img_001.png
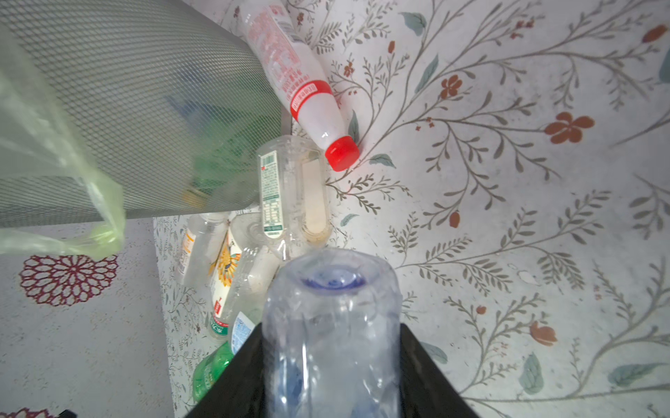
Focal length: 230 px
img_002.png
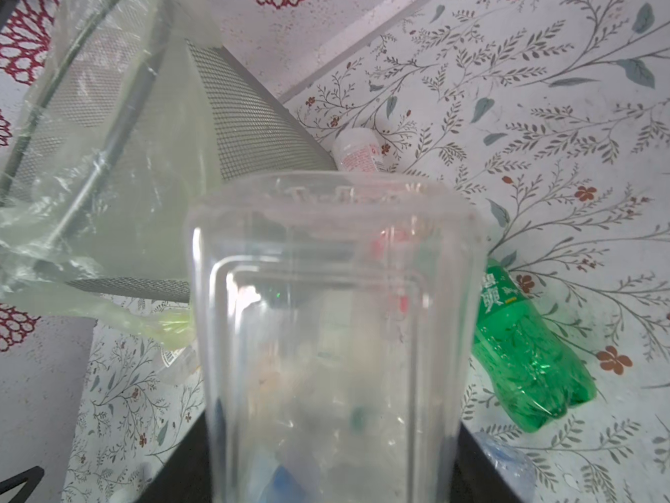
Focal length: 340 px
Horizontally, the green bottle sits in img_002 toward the right.
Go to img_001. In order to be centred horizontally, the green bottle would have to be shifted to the right.
